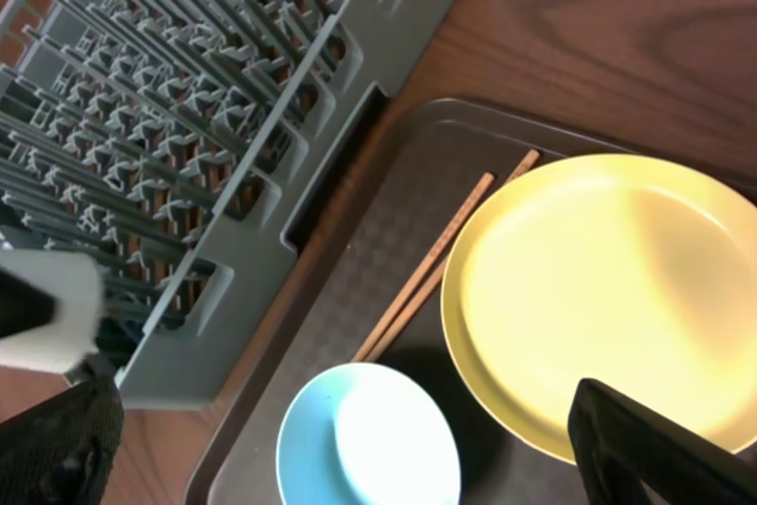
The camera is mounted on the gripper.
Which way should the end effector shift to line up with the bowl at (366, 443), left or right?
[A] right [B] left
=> A
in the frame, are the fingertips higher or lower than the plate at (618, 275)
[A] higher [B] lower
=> B
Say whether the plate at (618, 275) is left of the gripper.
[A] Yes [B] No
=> B
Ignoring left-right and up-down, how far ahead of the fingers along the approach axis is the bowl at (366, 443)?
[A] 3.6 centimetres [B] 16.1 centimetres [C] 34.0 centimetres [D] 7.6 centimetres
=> B
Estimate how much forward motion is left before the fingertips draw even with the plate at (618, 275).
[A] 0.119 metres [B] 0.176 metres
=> B
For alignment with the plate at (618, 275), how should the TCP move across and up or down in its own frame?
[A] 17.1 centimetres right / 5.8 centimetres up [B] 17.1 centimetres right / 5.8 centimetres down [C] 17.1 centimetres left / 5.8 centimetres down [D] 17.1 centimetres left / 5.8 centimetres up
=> B
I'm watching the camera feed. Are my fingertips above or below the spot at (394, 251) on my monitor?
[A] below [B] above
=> A
